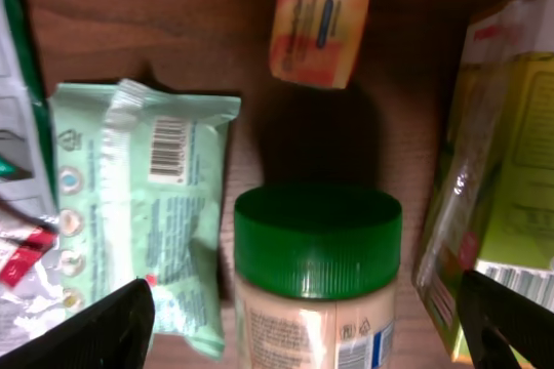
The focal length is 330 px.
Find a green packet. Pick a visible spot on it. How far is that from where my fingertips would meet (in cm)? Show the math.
Where the fingertips would meet: at (296, 305), depth ~ 9.5 cm
Green packet: at (142, 136), depth ~ 14.0 cm
Forward = object depth - fingertip depth = 14.0 - 9.5 = 4.5 cm
Right of the fingertips ~ -6.5 cm
Down from the fingertips ~ -5.4 cm
Distance = sqrt(forward**2 + right**2 + down**2) = sqrt(4.5**2 + (-6.5)**2 + (-5.4)**2) = 9.6 cm
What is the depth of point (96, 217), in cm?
14.4
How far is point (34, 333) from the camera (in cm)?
17.5
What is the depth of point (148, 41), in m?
0.151
